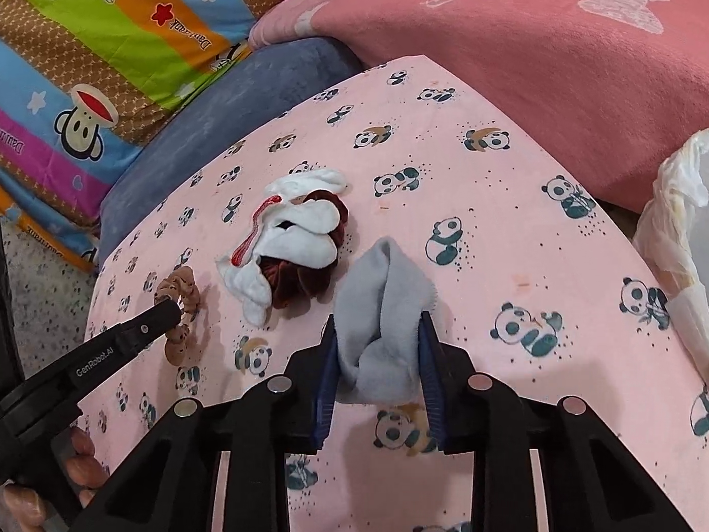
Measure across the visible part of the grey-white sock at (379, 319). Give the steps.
Physical size ≈ 3.1 cm
Edge pixels: (333, 316), (418, 323)
Size in the image = √((418 - 333)² + (323 - 316)²) = 85 px
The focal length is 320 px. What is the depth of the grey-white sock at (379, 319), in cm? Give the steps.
Depth = focal length × physical size / size in the image = 320 × 3.1 / 85 = 11.7 cm
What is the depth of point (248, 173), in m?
0.309
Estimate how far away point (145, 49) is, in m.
0.520
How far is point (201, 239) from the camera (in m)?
0.284
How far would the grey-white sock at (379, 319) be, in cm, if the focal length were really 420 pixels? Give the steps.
Depth = focal length × physical size / size in the image = 420 × 3.1 / 85 = 15.3 cm
